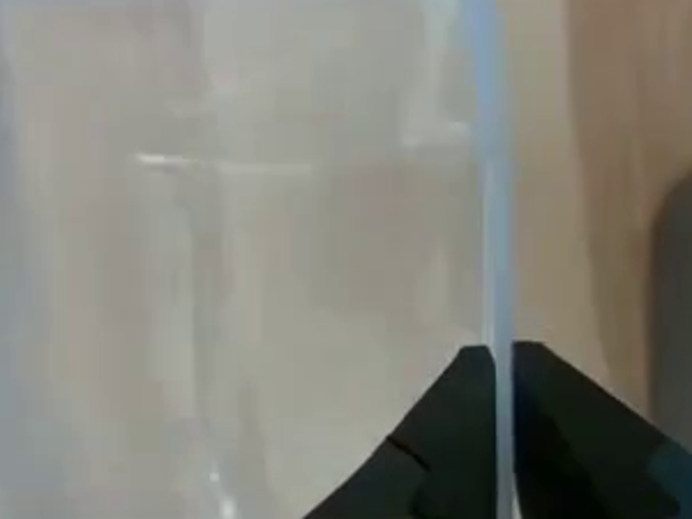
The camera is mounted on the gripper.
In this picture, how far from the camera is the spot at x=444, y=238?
The distance between the lens and the spot at x=444, y=238 is 7.2 in.

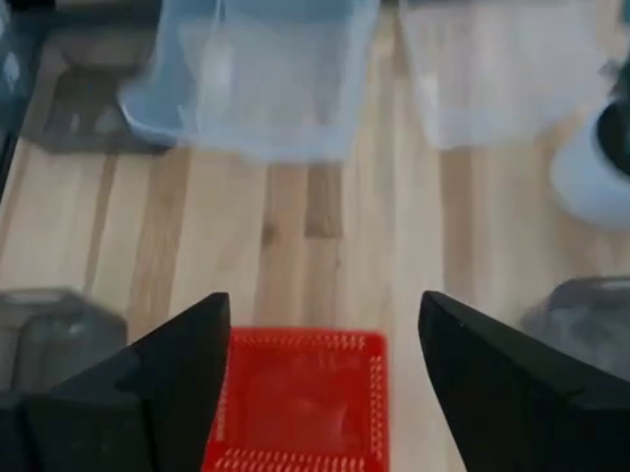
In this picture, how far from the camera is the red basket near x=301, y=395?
The distance between the lens and the red basket near x=301, y=395 is 14.9 in.

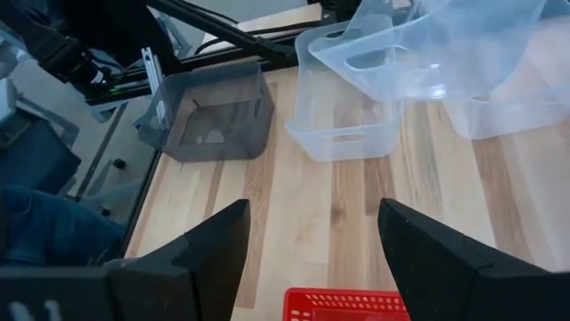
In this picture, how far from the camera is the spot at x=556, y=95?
The distance between the lens and the spot at x=556, y=95 is 11.7 in.

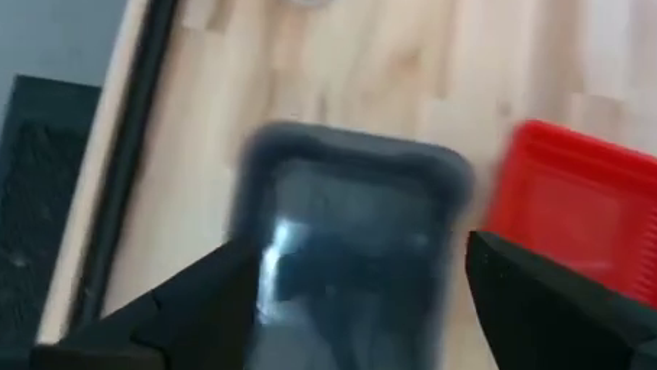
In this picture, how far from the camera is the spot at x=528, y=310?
The distance between the lens and the spot at x=528, y=310 is 3.2 in.

